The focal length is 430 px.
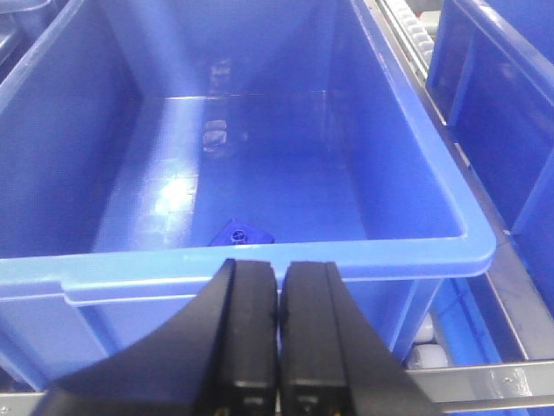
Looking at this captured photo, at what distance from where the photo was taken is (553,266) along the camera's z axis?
384 mm

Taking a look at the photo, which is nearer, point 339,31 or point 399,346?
point 399,346

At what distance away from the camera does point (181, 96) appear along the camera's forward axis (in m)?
0.66

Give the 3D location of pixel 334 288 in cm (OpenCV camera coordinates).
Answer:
(1.4, 2.0, 10.7)

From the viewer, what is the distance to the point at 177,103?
653mm

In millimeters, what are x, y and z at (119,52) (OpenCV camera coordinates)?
(-222, -220, 601)

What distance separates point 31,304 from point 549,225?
1.336 feet

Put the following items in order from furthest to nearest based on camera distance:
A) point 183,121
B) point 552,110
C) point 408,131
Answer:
point 183,121
point 552,110
point 408,131

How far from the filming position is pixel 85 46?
1.670ft

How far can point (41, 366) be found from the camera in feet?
1.08

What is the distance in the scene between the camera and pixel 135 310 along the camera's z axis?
26.4 cm

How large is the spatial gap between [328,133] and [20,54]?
37.7 centimetres

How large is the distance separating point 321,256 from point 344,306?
140 mm

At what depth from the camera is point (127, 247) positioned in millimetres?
455

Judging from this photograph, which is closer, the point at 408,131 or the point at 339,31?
the point at 408,131

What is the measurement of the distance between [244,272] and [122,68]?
0.58 metres

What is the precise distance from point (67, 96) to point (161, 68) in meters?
0.20

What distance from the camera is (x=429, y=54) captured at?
2.415 feet

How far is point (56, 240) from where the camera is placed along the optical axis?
41.5cm

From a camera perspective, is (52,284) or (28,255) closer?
(52,284)

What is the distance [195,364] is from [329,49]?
1.994 ft

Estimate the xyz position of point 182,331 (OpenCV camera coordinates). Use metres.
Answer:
(-0.018, 0.023, 0.082)

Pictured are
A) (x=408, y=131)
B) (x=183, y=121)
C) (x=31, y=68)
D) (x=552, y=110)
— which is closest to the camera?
(x=408, y=131)
